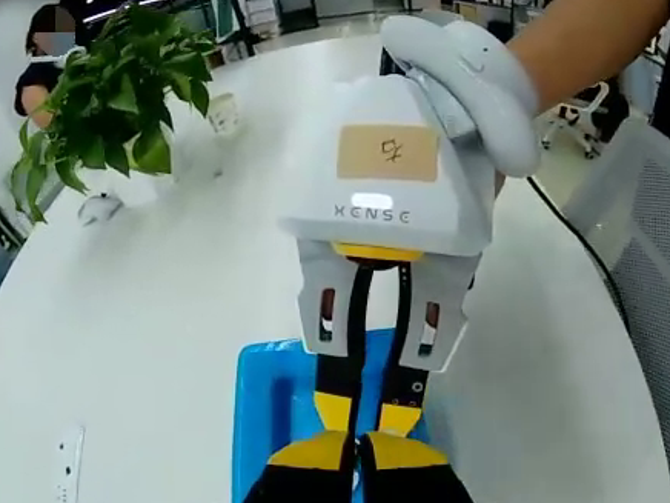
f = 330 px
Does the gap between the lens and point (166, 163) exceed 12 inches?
yes

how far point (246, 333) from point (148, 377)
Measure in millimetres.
Estimated: 119 millimetres.

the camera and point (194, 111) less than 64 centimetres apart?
no

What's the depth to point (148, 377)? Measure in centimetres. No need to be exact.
27 centimetres.

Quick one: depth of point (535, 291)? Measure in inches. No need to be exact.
It's about 10 inches away.

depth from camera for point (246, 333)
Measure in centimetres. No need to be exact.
29 centimetres.

